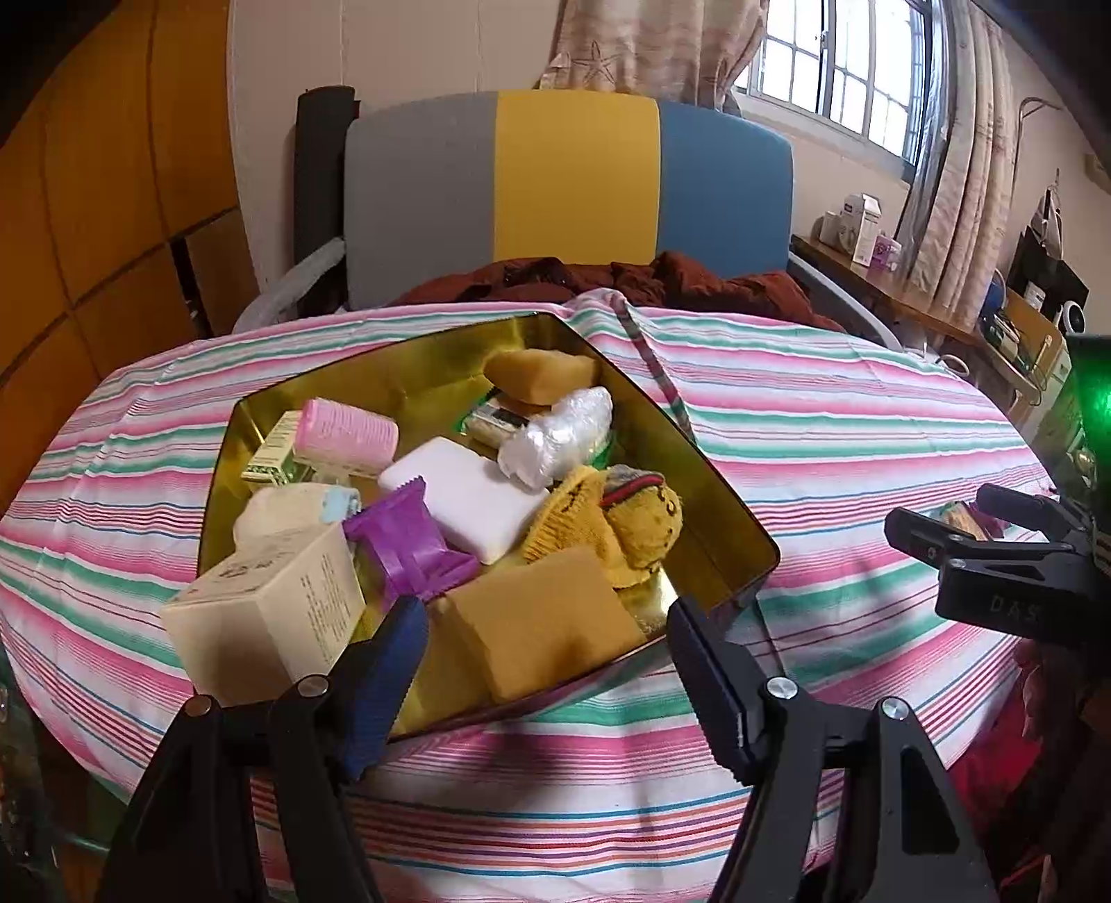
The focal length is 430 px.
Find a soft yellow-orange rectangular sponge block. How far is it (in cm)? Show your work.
Pixel: (538, 625)
Opposite edges: (517, 566), (572, 678)
Span in pixels = √((572 - 517)² + (678 - 566)²) = 125 px
Actual span ≈ 5.0 cm
Distance = focal length · actual span / span in pixels = 430 · 5.0 / 125 = 17.2 cm
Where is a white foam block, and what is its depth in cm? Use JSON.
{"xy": [480, 509], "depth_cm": 23.2}
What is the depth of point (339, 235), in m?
0.882
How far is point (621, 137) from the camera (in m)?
0.719
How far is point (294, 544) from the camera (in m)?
0.162
